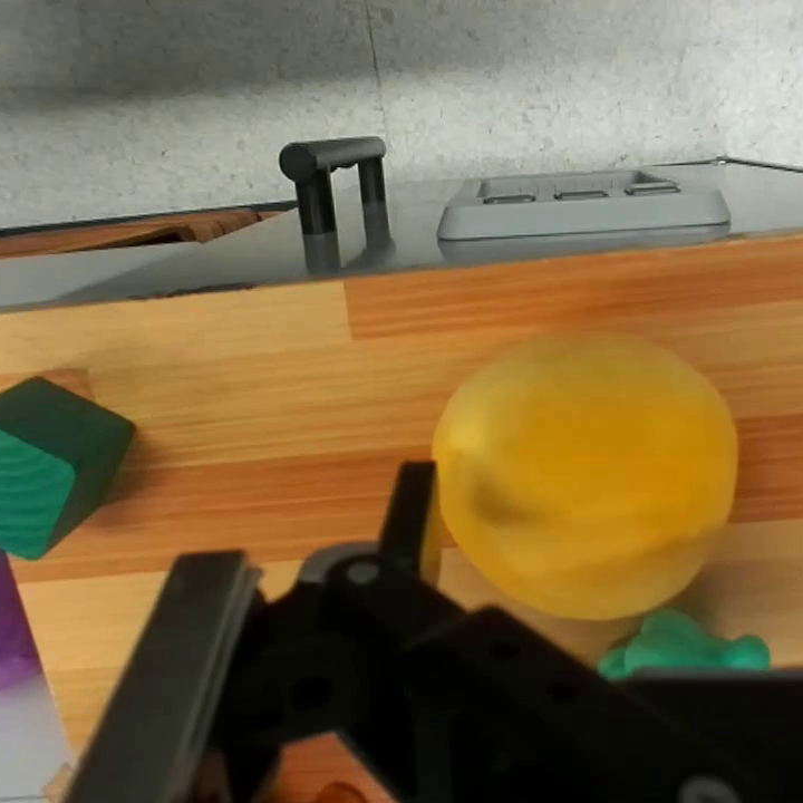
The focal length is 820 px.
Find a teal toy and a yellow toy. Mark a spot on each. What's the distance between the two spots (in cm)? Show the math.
Teal toy: pixel (35, 447), depth ≈ 18.5 cm
Yellow toy: pixel (586, 436), depth ≈ 18.0 cm
Gap across the image ≈ 12.4 cm
Depth gap = 18.5 - 18.0 = 0.5 cm
Distance = √(gap across the image² + depth gap²) = √(12.4² + 0.5²) = 12.4 cm
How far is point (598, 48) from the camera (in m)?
0.73
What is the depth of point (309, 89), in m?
0.74
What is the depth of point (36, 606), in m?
0.24
